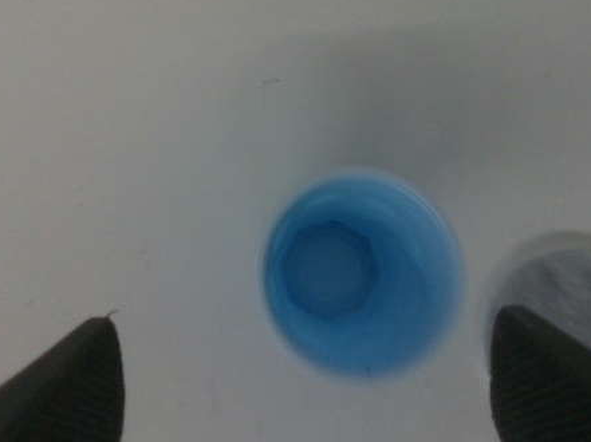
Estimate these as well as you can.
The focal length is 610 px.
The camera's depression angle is 84 deg.
